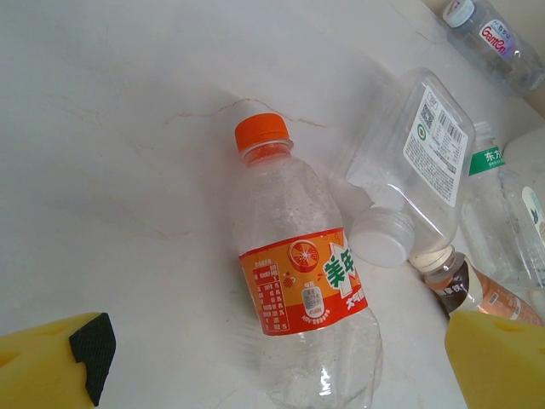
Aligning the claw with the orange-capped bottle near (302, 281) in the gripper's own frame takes 1.1cm right and 2.4cm down.
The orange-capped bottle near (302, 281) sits 5.7cm from the gripper's fingertips.
